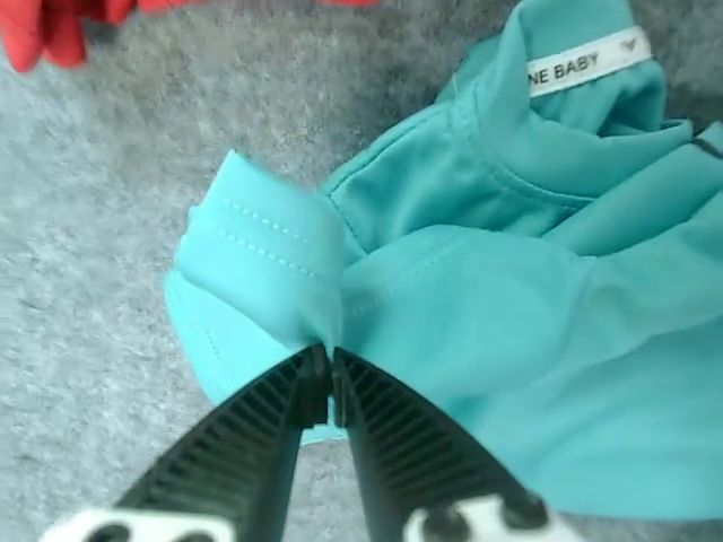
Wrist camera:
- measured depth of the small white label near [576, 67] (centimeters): 17
